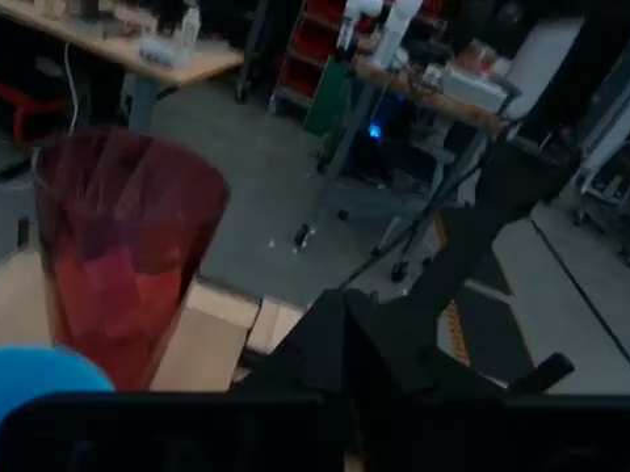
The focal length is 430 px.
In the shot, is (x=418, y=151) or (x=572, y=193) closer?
(x=418, y=151)

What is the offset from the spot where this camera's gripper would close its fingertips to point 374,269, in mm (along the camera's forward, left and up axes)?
(2423, -344, -179)

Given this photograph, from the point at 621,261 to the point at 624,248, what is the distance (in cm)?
26.9

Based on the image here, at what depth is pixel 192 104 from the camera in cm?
365.4

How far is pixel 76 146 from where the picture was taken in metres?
0.208

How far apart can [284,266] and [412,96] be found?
104.8 centimetres

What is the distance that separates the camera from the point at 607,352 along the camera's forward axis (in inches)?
104.49

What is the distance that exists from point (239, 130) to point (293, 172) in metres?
0.691

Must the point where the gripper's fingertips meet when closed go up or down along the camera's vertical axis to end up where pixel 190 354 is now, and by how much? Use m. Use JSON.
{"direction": "down", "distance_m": 0.068}

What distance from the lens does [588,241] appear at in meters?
4.329

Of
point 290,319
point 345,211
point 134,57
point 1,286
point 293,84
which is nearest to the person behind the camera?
point 1,286

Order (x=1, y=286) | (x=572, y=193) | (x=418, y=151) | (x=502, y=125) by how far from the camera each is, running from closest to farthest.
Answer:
(x=1, y=286)
(x=502, y=125)
(x=418, y=151)
(x=572, y=193)

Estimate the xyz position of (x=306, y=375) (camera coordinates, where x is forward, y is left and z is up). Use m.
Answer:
(0.063, 0.001, -0.021)

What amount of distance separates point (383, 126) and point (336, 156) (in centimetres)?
55.4

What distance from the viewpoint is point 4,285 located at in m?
0.304

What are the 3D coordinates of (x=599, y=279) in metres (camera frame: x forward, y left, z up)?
(3.558, -2.381, -0.369)

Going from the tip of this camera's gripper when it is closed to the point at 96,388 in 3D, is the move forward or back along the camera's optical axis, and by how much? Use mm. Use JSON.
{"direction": "forward", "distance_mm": 79}

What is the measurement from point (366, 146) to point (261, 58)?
193.2 centimetres

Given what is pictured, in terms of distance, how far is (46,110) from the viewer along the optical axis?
2073mm

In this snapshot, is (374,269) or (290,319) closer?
(290,319)

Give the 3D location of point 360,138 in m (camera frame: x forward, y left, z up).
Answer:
(2.493, -0.263, 0.571)

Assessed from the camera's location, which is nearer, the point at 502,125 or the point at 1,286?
the point at 1,286

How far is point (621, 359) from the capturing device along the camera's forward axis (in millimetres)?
2629

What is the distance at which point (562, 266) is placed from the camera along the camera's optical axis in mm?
3546

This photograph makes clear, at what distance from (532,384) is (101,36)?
5.701 feet

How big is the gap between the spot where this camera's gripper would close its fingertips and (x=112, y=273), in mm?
132

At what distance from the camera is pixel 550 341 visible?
8.237 ft
